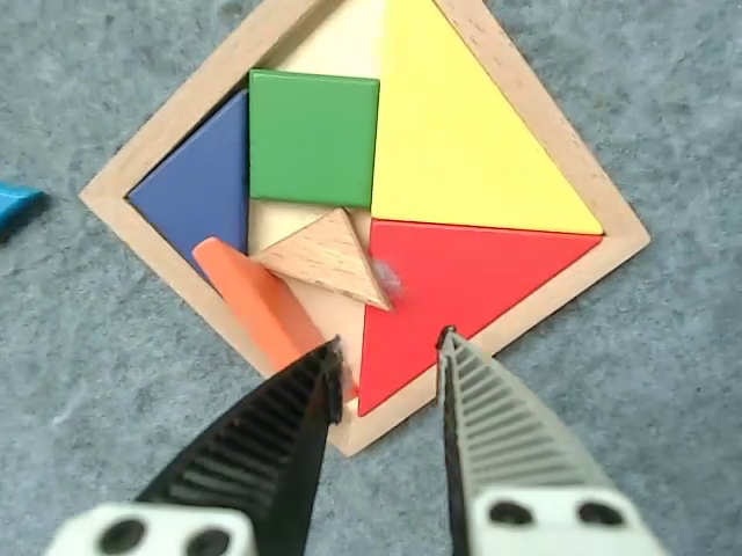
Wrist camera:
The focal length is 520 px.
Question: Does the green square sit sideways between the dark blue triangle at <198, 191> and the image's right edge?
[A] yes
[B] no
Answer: [A]

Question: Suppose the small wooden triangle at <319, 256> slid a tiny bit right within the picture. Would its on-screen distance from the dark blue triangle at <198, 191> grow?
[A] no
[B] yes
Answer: [B]

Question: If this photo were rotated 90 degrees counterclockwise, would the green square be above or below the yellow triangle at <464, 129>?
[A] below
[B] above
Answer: [A]

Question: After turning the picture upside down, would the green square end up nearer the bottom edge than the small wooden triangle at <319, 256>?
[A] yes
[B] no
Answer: [A]

